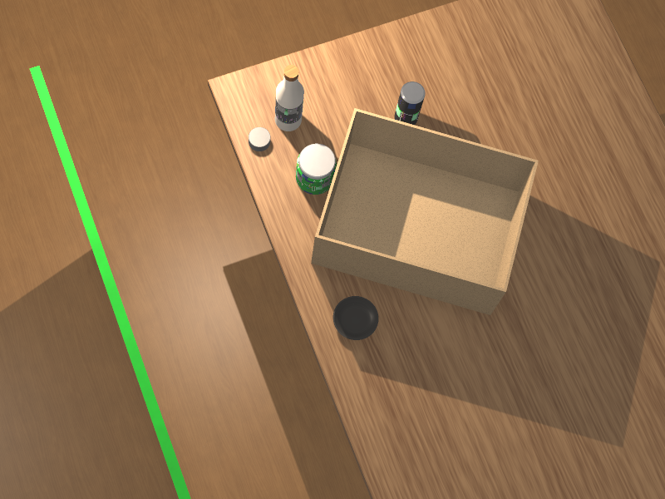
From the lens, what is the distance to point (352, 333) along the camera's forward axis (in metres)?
2.574

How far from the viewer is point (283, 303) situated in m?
3.442

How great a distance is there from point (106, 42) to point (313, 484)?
1455 mm

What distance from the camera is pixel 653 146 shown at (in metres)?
2.767

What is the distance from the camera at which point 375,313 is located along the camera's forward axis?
2.582 m

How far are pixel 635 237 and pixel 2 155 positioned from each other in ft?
6.051

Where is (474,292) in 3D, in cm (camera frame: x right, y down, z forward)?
(29.1, 8.8, 250.6)

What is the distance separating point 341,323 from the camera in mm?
2581

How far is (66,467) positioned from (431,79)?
142.6cm

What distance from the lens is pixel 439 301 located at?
2.615 m

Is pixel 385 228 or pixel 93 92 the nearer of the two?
pixel 385 228

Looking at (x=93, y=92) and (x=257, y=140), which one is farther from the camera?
(x=93, y=92)

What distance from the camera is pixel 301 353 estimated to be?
3398 mm

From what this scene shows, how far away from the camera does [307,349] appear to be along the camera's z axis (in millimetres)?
3403

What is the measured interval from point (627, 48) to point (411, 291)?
1.555 meters

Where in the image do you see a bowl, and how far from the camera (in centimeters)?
(356, 318), 258.7 centimeters

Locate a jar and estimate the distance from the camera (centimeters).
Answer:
[315,169], 259.1 centimeters

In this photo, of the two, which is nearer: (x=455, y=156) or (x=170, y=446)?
(x=170, y=446)

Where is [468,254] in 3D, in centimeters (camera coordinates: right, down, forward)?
(29.5, 1.2, 265.1)
